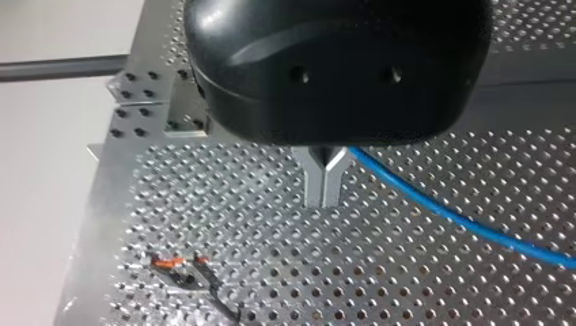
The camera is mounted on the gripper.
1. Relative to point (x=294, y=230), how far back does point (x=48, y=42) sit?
About 22.3 cm
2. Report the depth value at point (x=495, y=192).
About 42.1 cm
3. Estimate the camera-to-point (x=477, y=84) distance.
About 48.5 cm
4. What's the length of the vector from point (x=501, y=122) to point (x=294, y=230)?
About 25.8 cm
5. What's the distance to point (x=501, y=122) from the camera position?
About 45.6 cm
